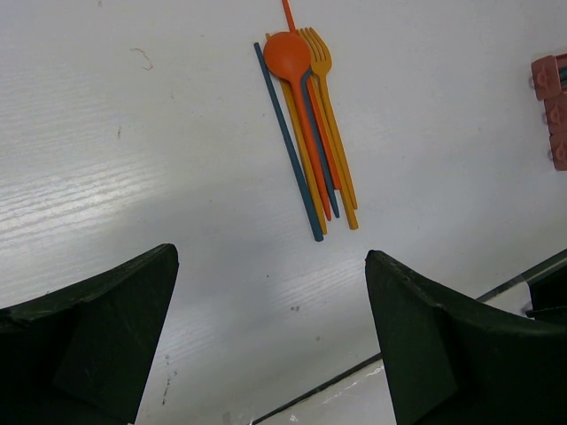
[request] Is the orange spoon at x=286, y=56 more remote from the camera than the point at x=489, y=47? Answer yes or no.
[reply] no
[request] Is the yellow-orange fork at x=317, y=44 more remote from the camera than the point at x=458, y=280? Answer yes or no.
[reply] no
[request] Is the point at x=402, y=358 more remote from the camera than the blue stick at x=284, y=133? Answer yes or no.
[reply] no
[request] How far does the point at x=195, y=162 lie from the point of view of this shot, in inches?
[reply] About 11 in from the camera.
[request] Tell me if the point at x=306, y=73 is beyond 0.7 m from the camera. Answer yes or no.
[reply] no
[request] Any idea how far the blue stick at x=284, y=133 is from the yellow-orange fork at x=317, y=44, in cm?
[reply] ~9 cm
